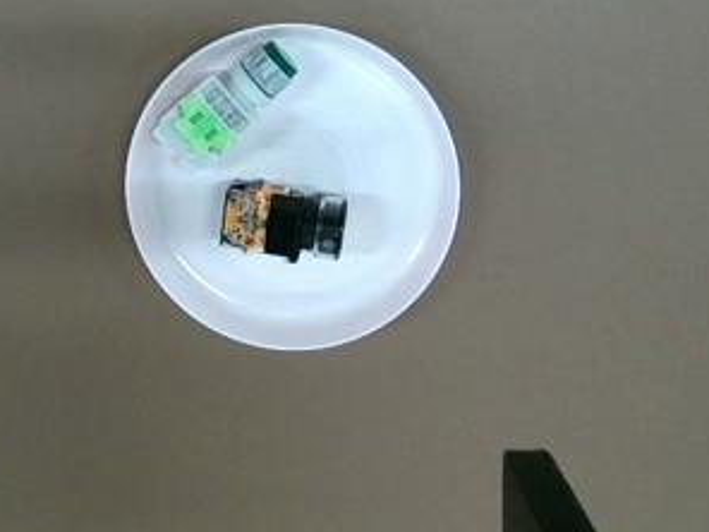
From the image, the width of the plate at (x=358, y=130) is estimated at 184 mm.
